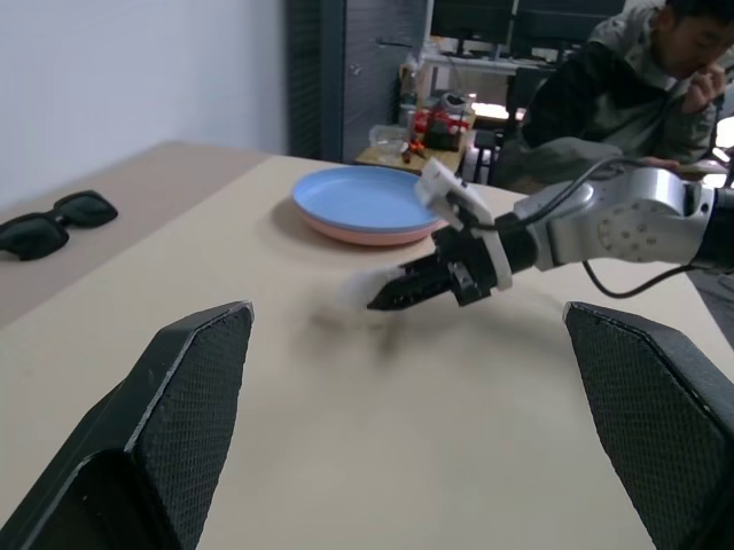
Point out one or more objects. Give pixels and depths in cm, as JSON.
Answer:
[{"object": "person", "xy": [624, 80], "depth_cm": 100.2}]

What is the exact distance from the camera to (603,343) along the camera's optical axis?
0.086 metres

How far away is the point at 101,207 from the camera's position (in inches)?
20.15

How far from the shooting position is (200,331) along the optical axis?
0.077 meters

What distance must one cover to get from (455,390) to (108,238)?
396mm

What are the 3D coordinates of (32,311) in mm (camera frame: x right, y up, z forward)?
(-276, -27, 371)

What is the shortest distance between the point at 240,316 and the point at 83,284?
0.388 m

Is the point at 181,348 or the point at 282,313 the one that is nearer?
the point at 181,348

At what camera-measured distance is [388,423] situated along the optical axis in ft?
0.968

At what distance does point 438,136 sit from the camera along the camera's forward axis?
4.384 feet

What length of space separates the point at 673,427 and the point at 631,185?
0.300 meters

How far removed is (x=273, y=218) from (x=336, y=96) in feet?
1.966

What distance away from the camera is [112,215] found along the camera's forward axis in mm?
519

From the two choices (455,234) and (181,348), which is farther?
(455,234)

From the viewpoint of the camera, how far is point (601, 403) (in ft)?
0.286

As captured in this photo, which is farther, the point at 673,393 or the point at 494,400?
the point at 494,400

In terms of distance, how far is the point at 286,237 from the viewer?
19.92 inches

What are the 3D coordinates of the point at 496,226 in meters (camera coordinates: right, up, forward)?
(0.096, 0.038, 0.331)
